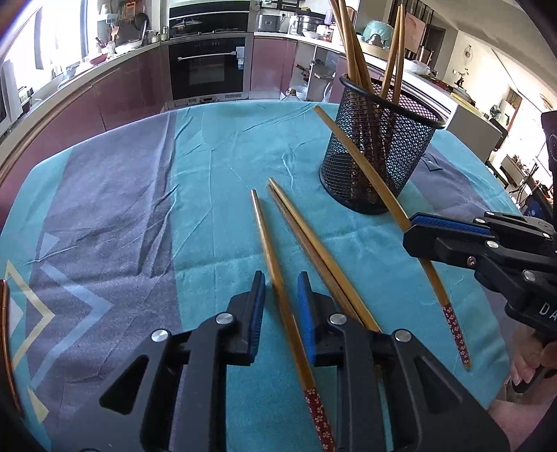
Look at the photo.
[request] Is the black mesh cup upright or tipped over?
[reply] Upright
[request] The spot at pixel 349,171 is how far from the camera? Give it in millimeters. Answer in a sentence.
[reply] That's 156 millimetres.
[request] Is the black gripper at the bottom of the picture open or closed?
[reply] The gripper is open, with a gap between its two jaws.
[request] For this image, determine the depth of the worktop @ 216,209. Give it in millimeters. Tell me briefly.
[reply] About 155 millimetres.
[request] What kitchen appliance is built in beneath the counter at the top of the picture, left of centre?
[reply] A black oven
